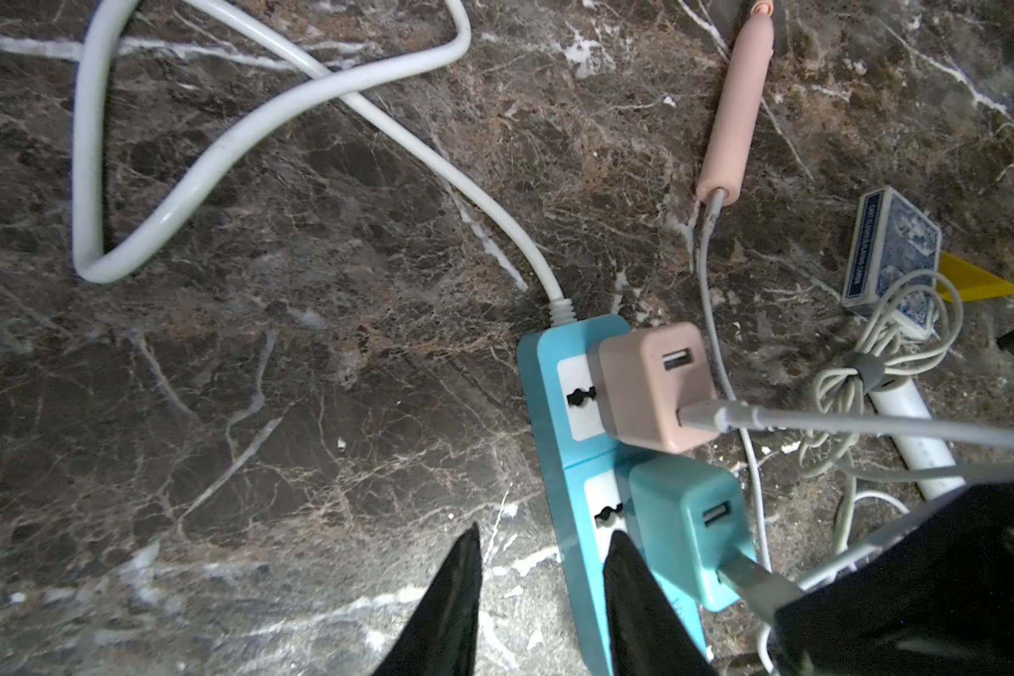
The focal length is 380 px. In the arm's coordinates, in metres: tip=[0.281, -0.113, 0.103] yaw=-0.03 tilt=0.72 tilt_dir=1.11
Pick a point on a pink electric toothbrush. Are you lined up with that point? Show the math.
Pink electric toothbrush: at (741, 98)
Spot straight below the gripper: (471, 479)
Error right in the image ~ 0.163 m
Error up in the image ~ 0.211 m
Image right, in the arm's axes = (cos(yaw), sin(yaw)) = (cos(-0.03), sin(-0.03)) = (1.000, -0.030)
Image up, in the arm's axes = (-sin(yaw), cos(yaw)) = (0.030, 1.000)
Move = error right * image right + error up * image up = 0.163 * (1.000, -0.030) + 0.211 * (0.030, 1.000) = (0.169, 0.206) m
Target = tip + move = (0.281, -0.113) + (0.169, 0.206) = (0.450, 0.093) m
Distance to move = sqrt(0.169**2 + 0.206**2) = 0.266 m
Lined up (within 0.02 m)? 0.266 >= 0.02, so no
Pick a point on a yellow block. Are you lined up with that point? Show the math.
Yellow block: at (980, 285)
Spot straight below the gripper: (471, 479)
Error right in the image ~ 0.370 m
Error up in the image ~ 0.110 m
Image right, in the arm's axes = (cos(yaw), sin(yaw)) = (cos(-0.03), sin(-0.03)) = (1.000, -0.030)
Image up, in the arm's axes = (-sin(yaw), cos(yaw)) = (0.030, 1.000)
Move = error right * image right + error up * image up = 0.370 * (1.000, -0.030) + 0.110 * (0.030, 1.000) = (0.373, 0.099) m
Target = tip + move = (0.281, -0.113) + (0.373, 0.099) = (0.654, -0.014) m
Distance to move = sqrt(0.373**2 + 0.099**2) = 0.386 m
Lined up (within 0.02 m)? 0.386 >= 0.02, so no
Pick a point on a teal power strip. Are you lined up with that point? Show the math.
Teal power strip: at (582, 456)
Spot straight below the gripper: (471, 479)
Error right in the image ~ 0.042 m
Error up in the image ~ 0.011 m
Image right, in the arm's axes = (cos(yaw), sin(yaw)) = (cos(-0.03), sin(-0.03)) = (1.000, -0.030)
Image up, in the arm's axes = (-sin(yaw), cos(yaw)) = (0.030, 1.000)
Move = error right * image right + error up * image up = 0.042 * (1.000, -0.030) + 0.011 * (0.030, 1.000) = (0.042, 0.010) m
Target = tip + move = (0.281, -0.113) + (0.042, 0.010) = (0.323, -0.103) m
Distance to move = sqrt(0.042**2 + 0.010**2) = 0.043 m
Lined up (within 0.02 m)? 0.043 >= 0.02, so no
